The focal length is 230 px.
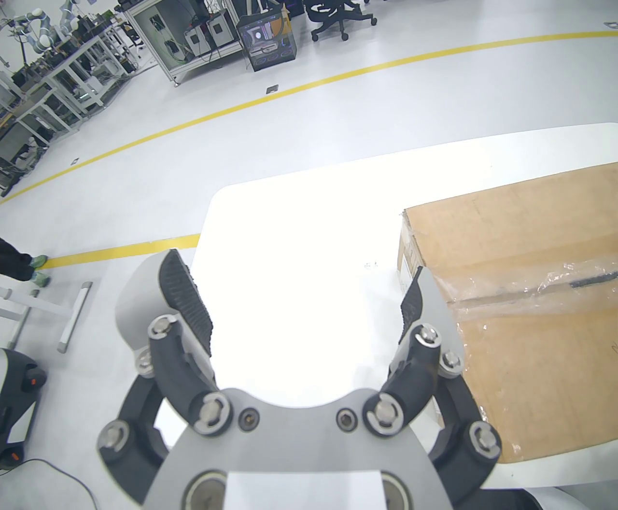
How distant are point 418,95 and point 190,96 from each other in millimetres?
2433

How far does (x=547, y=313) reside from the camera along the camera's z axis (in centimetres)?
18.1

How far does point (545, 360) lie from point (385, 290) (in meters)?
0.235

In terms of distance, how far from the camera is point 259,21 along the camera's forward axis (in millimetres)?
2069

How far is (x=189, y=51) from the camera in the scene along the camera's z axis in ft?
8.604

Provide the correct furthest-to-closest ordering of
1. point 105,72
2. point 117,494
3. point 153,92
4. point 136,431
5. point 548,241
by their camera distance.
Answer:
point 105,72 > point 153,92 > point 117,494 > point 548,241 > point 136,431

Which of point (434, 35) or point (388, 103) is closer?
point (388, 103)

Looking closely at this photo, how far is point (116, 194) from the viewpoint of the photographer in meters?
2.006

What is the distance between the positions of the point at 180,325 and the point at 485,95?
6.615 ft

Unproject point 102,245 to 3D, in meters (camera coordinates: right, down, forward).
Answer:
(-1.543, -0.099, 1.718)

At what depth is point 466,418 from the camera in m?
0.071

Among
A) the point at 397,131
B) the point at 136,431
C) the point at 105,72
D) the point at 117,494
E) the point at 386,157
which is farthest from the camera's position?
the point at 105,72

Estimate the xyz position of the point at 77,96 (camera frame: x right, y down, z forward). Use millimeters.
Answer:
(-3612, -2597, 3360)

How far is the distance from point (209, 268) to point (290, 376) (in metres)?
0.300

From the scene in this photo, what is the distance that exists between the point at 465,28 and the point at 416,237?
9.034 ft

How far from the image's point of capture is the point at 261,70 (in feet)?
7.687

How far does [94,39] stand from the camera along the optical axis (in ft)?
10.332

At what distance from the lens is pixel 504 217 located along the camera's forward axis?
0.231 meters

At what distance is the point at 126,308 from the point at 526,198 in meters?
0.351

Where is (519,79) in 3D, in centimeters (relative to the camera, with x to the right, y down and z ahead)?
(140.4, -115.3, 132.7)

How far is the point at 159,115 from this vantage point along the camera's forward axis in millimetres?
2554

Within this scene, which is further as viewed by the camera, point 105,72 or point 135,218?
point 105,72

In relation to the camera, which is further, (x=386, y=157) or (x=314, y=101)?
(x=314, y=101)
